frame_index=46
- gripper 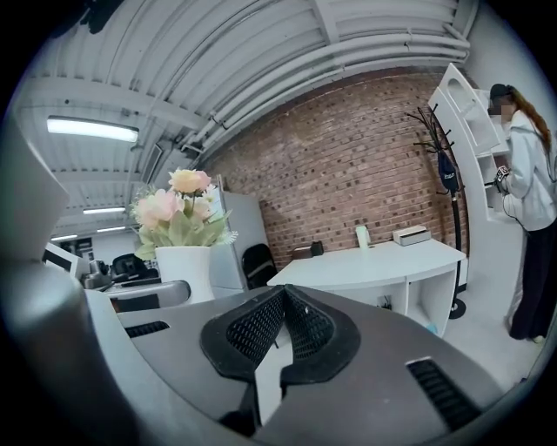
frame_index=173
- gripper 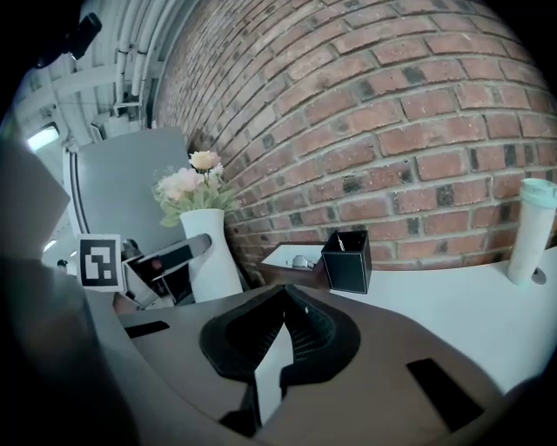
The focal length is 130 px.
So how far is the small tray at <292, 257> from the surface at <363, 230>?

0.7 feet.

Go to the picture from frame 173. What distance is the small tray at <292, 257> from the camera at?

1.3 feet.

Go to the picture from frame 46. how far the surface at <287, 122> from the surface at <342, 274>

5.3 feet.

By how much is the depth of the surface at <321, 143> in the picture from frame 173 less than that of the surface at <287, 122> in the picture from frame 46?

3.5 feet.

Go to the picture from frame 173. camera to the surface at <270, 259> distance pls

1.3 feet.

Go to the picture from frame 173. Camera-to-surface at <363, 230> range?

0.9 feet.

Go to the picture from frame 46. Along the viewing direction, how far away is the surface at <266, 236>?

5.1 feet.

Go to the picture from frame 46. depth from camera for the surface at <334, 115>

3.6 feet.

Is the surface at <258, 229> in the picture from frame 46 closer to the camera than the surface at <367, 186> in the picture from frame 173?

No.

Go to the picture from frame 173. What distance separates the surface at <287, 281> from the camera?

1.0 feet.

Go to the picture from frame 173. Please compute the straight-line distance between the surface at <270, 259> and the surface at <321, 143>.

1.1 feet.

